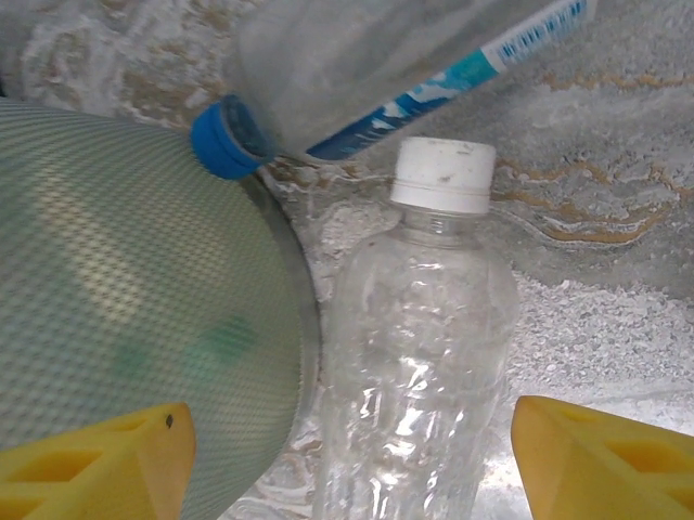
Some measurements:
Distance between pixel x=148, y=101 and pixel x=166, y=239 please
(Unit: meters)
0.14 m
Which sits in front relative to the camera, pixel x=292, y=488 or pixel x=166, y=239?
Pixel x=166, y=239
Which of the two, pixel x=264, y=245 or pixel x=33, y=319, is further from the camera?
Pixel x=264, y=245
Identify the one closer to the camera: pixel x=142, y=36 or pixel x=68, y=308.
Pixel x=68, y=308
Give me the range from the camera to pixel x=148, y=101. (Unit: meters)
0.24 m
